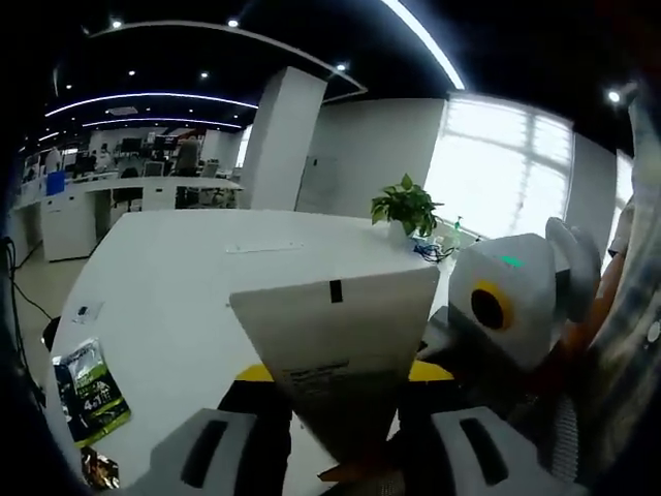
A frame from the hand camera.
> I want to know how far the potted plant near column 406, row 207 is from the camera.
1.08 meters.
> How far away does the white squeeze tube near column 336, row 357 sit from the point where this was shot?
0.07 meters.
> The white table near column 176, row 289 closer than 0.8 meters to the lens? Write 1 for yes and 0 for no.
1
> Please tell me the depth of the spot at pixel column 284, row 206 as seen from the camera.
2.93 meters.
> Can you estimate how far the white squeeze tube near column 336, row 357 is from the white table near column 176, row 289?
0.42 meters.
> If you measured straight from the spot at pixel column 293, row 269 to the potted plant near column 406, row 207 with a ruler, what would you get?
0.76 meters.
